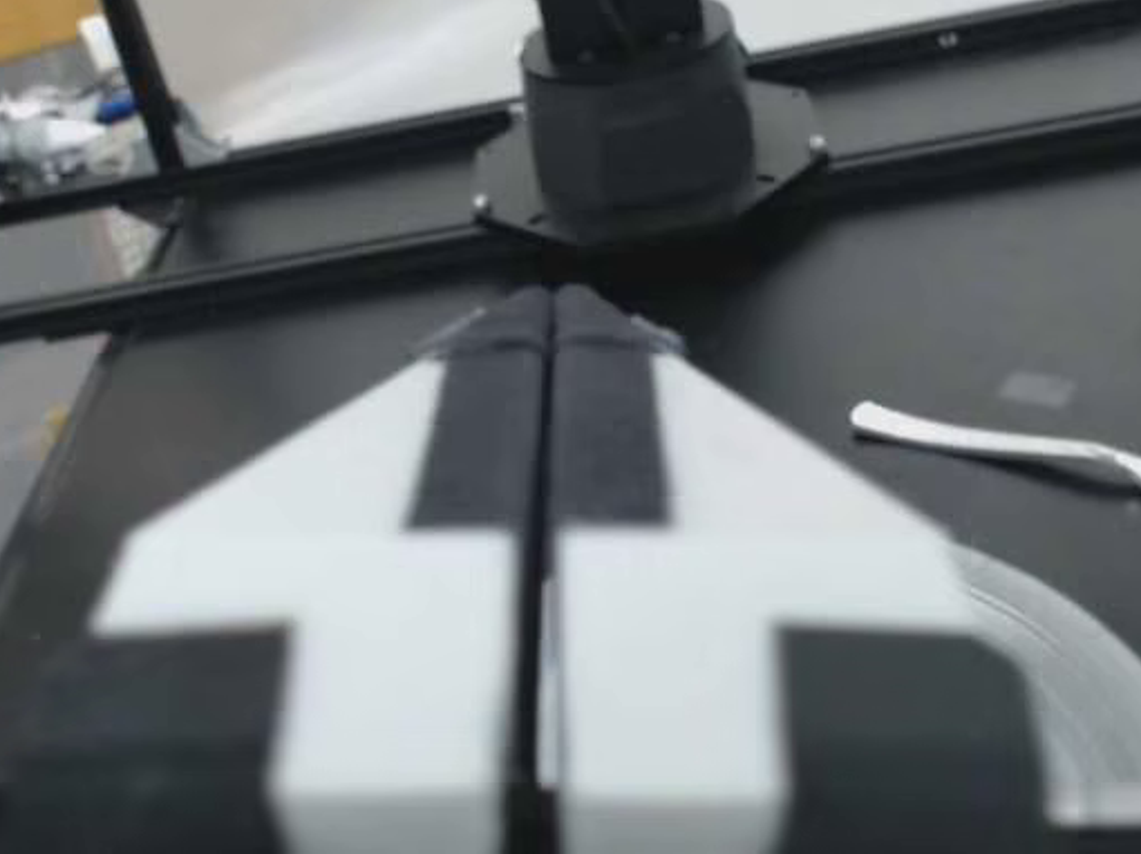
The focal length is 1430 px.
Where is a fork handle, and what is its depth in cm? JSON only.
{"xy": [871, 419], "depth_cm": 61.6}
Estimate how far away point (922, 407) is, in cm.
62.0
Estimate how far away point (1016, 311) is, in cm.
67.3
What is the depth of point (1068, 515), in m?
0.544
